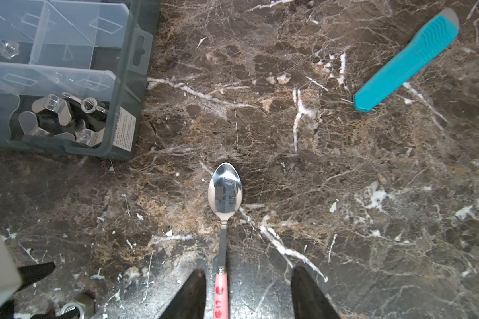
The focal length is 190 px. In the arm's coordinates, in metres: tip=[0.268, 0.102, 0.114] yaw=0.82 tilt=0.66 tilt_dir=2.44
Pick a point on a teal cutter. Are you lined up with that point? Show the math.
Teal cutter: pixel (405, 59)
Spot straight below the gripper: (251, 241)
Error right in the picture ≈ 0.173 m
Error up in the picture ≈ 0.184 m
Picture right, in the arm's axes = (cos(yaw), sin(yaw)) = (cos(0.82), sin(0.82)) = (0.682, 0.731)
Picture up, in the arm's axes = (-sin(yaw), cos(yaw)) = (-0.731, 0.682)
Move = error right * picture right + error up * picture up = 0.173 * (0.682, 0.731) + 0.184 * (-0.731, 0.682) = (-0.017, 0.252) m
Goal = tip + move = (0.268, 0.102) + (-0.017, 0.252) = (0.251, 0.354) m
Distance to move = sqrt((-0.017)^2 + 0.252^2) = 0.253 m
Lined up (within 0.02 m)? 0.253 >= 0.02, so no
